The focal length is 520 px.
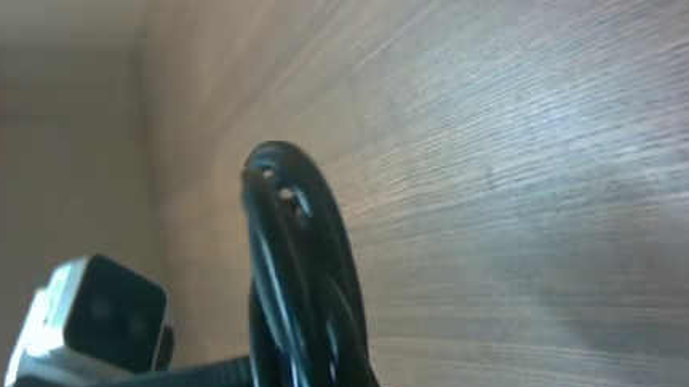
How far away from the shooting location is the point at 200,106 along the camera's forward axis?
0.62 metres

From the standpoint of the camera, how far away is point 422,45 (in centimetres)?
29.7

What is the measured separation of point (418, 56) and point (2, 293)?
72.0 cm

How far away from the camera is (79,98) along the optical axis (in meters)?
0.83

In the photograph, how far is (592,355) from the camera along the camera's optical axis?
228 mm

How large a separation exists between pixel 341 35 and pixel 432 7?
9.0cm

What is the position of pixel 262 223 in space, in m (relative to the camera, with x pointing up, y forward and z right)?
(-0.005, 0.088, -0.014)

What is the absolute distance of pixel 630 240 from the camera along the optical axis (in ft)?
0.69

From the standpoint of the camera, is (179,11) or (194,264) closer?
(179,11)

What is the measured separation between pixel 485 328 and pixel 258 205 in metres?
0.22

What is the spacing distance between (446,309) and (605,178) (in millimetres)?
125

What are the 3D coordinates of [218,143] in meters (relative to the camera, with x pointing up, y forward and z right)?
(0.056, 0.588, -0.142)

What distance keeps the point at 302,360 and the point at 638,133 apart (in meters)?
0.18

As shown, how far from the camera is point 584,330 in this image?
23.0cm

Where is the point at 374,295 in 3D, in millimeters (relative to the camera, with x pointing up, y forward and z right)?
(-72, 364, 21)

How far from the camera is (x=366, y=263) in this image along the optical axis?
36.7 centimetres

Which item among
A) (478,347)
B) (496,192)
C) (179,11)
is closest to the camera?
(496,192)

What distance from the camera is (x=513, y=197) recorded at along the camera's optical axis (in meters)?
0.26

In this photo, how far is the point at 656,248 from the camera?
0.20 metres

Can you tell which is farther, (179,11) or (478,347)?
(179,11)

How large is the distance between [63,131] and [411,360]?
70.6 centimetres

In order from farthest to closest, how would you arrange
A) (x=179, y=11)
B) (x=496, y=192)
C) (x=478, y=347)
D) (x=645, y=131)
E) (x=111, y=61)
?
(x=111, y=61) > (x=179, y=11) > (x=478, y=347) > (x=496, y=192) > (x=645, y=131)

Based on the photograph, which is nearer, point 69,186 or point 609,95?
point 609,95
